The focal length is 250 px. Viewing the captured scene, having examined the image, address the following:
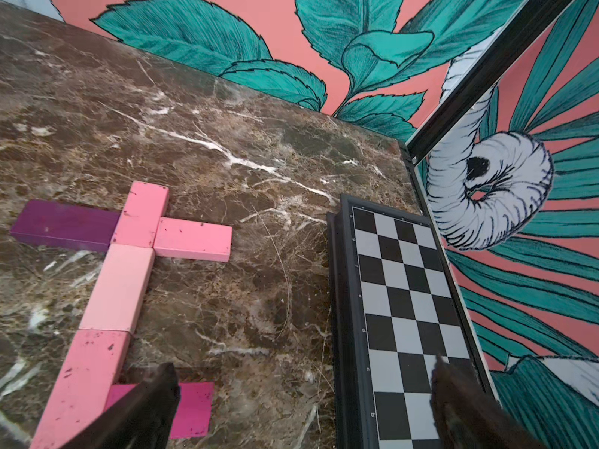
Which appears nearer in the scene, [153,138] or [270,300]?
[270,300]

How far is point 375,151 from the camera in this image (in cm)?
42.2

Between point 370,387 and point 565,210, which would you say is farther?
point 565,210

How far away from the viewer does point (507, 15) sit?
360 millimetres

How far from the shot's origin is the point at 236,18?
352 mm

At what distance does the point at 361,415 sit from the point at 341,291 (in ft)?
0.319

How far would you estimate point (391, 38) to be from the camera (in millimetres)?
377

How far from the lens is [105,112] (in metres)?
0.271

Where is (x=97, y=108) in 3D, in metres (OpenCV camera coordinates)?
(-0.211, -0.112, 0.269)

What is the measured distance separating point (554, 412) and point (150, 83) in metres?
0.588

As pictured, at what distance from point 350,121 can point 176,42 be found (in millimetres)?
303

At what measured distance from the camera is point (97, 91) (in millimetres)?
280

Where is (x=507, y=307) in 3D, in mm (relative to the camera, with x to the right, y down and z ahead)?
(279, 104, 330)

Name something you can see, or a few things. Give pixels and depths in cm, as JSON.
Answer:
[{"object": "magenta foot block", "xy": [196, 407], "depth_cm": 16.2}]

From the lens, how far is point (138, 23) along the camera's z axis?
0.349 meters

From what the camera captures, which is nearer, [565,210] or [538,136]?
[565,210]

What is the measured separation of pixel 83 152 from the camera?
24.0 cm

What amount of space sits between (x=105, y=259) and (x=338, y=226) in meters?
0.216
